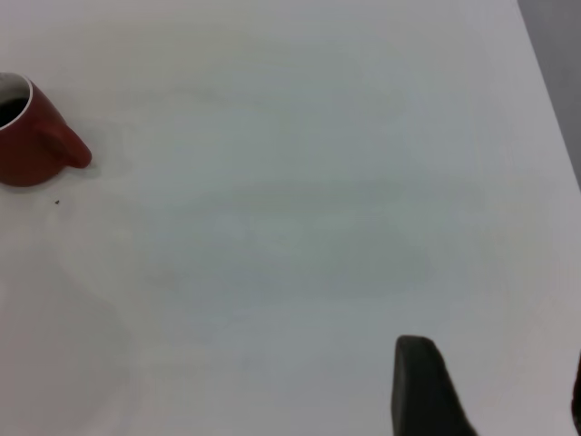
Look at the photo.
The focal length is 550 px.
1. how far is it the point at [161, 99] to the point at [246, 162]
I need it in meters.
About 0.101 m
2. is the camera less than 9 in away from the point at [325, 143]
No
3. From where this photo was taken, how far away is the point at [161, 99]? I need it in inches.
About 19.0 in
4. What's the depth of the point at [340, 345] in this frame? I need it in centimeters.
About 37.9 cm
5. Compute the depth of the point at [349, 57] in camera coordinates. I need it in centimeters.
About 50.1 cm
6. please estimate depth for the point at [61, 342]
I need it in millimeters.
About 384 mm
